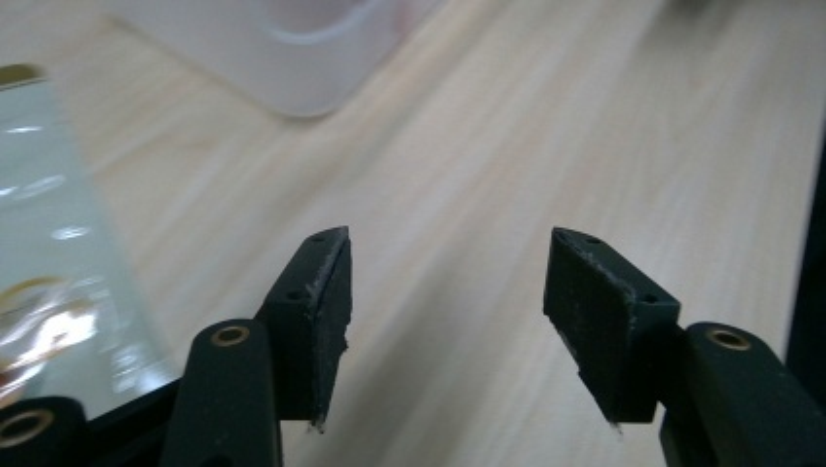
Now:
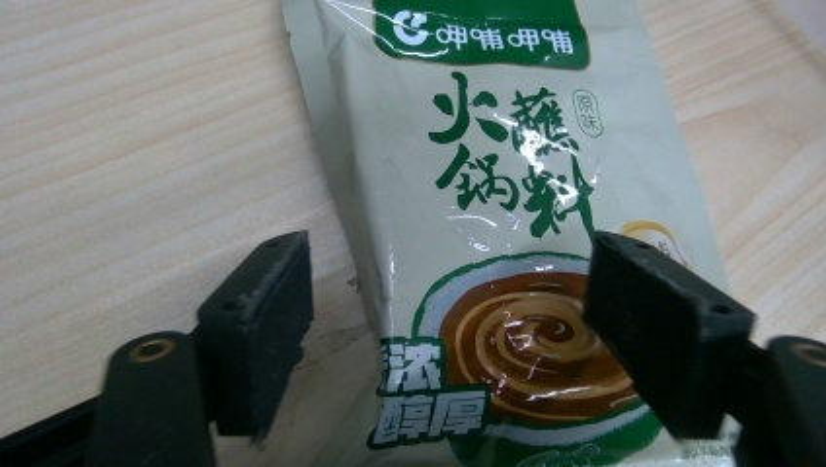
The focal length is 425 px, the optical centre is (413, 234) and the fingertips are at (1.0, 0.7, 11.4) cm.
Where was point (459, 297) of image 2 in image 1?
out of view
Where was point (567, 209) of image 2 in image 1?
out of view
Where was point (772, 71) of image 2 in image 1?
[184, 98]
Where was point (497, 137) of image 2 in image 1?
out of view
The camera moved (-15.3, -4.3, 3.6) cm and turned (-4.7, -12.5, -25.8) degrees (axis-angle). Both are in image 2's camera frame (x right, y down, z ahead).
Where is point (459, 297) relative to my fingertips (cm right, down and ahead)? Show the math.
Same point in image 1: out of view, so can't triangulate
Estimated depth ≈ 10.0 cm
Right of the camera = (x - centre x) × depth / focal length = (459 - 413) × 10.0 / 425 = 1.1 cm
Down from the camera = (y - centre y) × depth / focal length = (297 - 234) × 10.0 / 425 = 1.5 cm
From the fingertips = (right, down, depth) - fingertips = (1.1, 1.5, 10.0) - (1.0, 0.7, 11.4) = (0.1, 0.8, -1.4) cm
Is that point where the fingertips would close? yes
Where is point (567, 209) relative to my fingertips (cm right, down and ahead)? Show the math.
Same point in image 1: out of view, so can't triangulate
Estimated depth ≈ 12.0 cm
Right of the camera = (x - centre x) × depth / focal length = (567 - 413) × 12.0 / 425 = 4.3 cm
Down from the camera = (y - centre y) × depth / focal length = (209 - 234) × 12.0 / 425 = -0.7 cm
From the fingertips = (right, down, depth) - fingertips = (4.3, -0.7, 12.0) - (1.0, 0.7, 11.4) = (3.3, -1.4, 0.6) cm
Is that point where the fingertips would close? maybe
